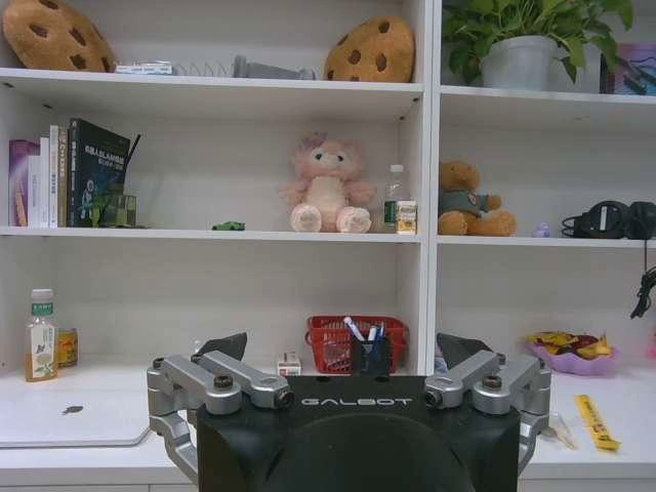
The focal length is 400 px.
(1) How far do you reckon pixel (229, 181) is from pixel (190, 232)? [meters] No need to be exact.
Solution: 0.28 meters.
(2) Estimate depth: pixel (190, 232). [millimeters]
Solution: 895 millimeters.
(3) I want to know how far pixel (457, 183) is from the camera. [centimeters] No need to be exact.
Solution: 106 centimeters.
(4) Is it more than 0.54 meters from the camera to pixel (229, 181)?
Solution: Yes.
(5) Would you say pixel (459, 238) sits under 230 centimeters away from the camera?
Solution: Yes.
